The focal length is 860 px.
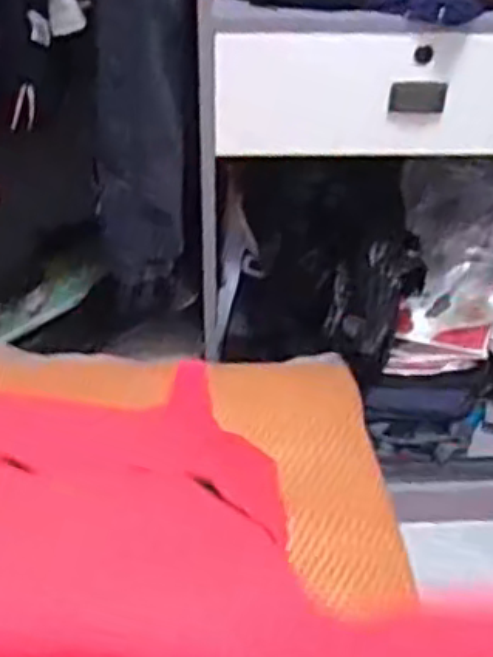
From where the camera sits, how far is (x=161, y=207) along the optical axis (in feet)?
3.981

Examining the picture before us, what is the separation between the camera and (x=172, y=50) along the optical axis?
1.095m

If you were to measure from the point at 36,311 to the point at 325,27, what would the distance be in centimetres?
70.0

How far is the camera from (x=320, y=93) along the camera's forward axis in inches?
44.89

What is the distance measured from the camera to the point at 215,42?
1.093 m

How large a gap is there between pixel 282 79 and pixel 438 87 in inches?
7.78

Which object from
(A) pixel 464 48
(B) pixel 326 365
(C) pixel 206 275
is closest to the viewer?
(B) pixel 326 365

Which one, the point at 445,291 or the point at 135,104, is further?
the point at 445,291

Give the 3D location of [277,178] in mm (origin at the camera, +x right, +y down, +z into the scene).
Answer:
(51, -240, 1433)

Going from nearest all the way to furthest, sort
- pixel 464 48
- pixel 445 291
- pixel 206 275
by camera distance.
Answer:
pixel 464 48 → pixel 206 275 → pixel 445 291

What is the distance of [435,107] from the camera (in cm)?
114.0

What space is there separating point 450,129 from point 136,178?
1.374 ft

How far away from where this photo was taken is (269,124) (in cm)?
115.5

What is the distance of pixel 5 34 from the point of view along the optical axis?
1.124 m

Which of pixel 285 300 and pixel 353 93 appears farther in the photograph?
pixel 285 300

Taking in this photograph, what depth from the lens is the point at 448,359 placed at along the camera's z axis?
56.58 inches

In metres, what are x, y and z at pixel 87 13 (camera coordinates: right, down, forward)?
(-0.203, -0.399, 1.158)

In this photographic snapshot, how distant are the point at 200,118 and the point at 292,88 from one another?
0.123 meters

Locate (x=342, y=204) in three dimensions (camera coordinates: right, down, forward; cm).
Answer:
(14.9, -19.0, 136.9)

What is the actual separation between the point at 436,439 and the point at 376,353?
0.820ft

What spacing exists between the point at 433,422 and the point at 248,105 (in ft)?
2.039

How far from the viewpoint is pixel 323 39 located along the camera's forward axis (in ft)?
3.636

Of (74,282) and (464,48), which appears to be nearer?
(464,48)
